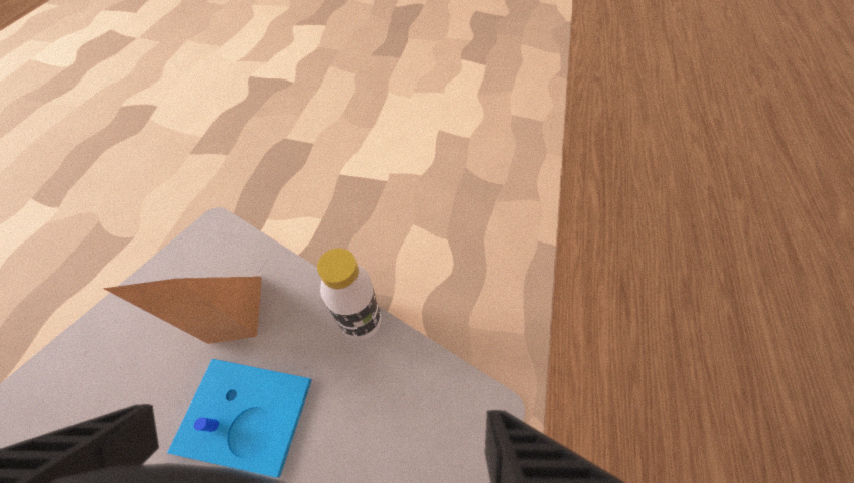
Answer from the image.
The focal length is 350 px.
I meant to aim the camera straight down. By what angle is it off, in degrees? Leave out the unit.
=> 31
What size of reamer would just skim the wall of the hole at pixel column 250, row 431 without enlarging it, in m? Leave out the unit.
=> 0.041
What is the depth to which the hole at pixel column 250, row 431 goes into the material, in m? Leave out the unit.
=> 0.004
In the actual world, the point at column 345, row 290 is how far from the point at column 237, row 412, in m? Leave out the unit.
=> 0.172
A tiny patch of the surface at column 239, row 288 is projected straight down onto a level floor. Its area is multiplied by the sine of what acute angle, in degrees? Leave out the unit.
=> 0
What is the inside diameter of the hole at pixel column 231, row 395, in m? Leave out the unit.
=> 0.010
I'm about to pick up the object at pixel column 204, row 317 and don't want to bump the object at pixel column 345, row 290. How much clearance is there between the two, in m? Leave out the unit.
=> 0.088
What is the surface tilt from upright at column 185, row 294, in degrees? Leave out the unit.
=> 0
